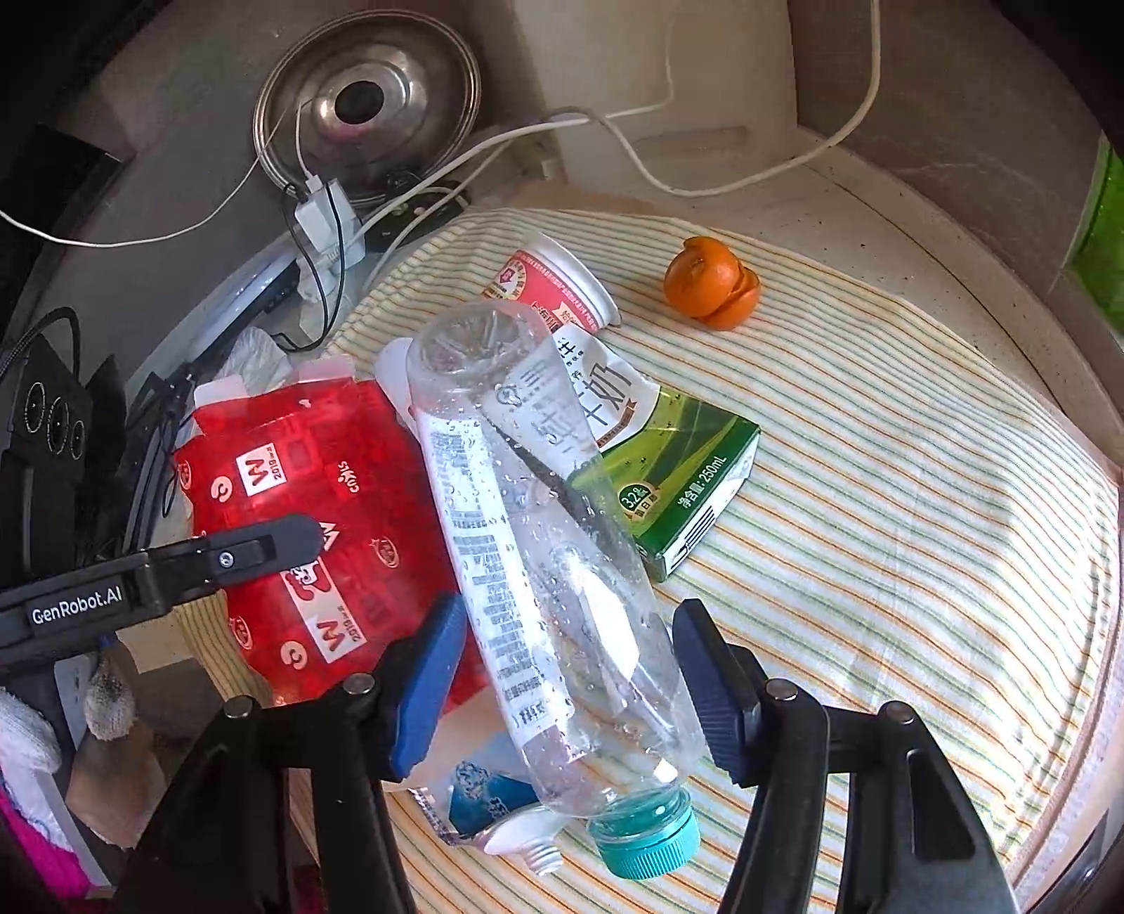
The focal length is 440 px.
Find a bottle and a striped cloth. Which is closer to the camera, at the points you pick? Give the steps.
Bottle: at (567, 626), depth ≈ 9.9 cm
Striped cloth: at (919, 541), depth ≈ 14.3 cm
Compare the depths: 9.9 < 14.3
Closer: bottle
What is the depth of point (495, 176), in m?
0.39
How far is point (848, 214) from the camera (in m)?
0.28
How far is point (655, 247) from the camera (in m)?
0.27
